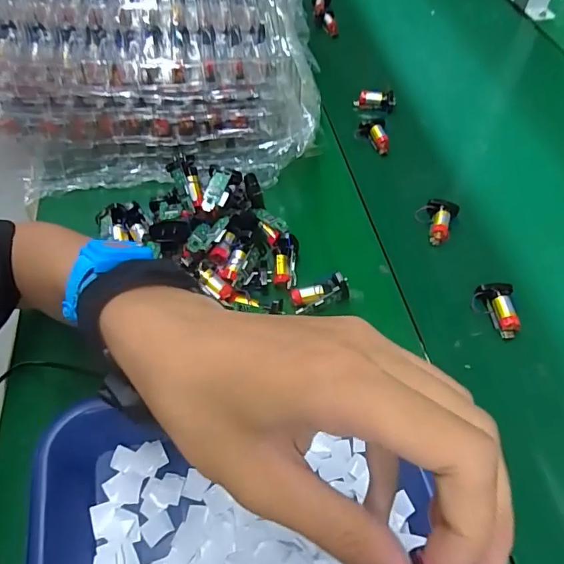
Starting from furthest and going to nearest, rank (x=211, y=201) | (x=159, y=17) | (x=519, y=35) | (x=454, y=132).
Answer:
(x=454, y=132), (x=519, y=35), (x=159, y=17), (x=211, y=201)

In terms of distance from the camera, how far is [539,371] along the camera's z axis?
861 millimetres

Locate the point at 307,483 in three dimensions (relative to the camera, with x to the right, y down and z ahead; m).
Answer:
(0.008, 0.066, 0.151)

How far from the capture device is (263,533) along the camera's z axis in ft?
0.974

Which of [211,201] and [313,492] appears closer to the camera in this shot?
[313,492]

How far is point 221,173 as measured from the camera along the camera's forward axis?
435 millimetres

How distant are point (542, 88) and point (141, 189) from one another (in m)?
0.752

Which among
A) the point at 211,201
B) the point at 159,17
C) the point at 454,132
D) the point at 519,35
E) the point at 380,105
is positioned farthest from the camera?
the point at 454,132

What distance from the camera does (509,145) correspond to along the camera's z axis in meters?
0.914

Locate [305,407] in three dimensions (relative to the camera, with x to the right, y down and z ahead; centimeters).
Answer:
(0.7, 3.8, 13.7)

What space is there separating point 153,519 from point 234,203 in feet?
0.881

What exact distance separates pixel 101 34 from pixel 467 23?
2.487 ft

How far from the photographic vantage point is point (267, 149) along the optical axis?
1.559 feet

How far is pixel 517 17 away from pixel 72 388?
0.915 metres

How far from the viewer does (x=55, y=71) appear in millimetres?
409

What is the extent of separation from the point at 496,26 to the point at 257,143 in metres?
0.656

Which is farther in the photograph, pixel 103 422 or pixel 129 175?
pixel 129 175

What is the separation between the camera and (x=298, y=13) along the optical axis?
660 mm

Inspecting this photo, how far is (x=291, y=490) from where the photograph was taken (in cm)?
15.1

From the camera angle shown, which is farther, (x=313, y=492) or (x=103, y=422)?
(x=103, y=422)

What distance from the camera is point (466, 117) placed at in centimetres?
97.5

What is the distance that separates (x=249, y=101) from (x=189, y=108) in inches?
2.33

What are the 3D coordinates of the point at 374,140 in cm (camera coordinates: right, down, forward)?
(11.3, -17.4, 56.0)
